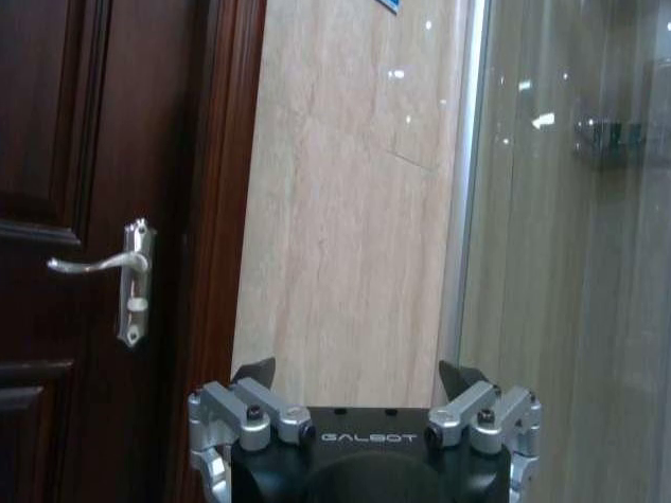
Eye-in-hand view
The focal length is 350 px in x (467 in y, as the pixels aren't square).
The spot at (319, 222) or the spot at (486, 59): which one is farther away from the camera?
spot at (486, 59)
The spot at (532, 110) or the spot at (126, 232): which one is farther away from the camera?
spot at (532, 110)
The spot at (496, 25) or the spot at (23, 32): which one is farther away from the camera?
spot at (496, 25)
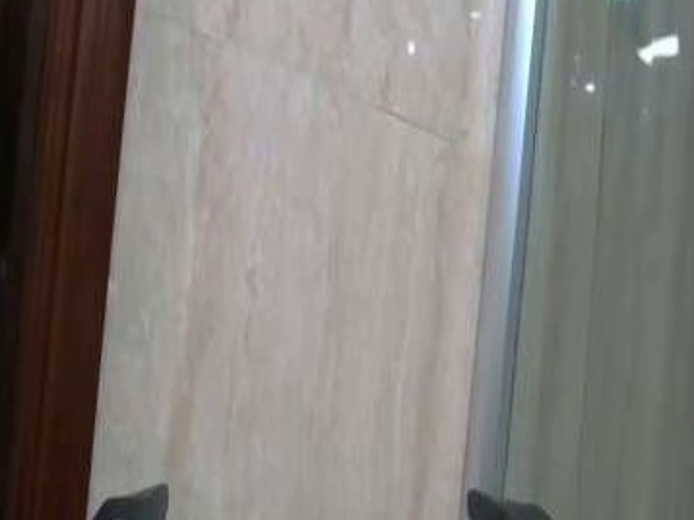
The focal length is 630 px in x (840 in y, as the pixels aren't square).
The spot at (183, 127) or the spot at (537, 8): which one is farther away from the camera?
spot at (537, 8)
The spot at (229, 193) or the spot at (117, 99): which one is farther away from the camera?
spot at (229, 193)
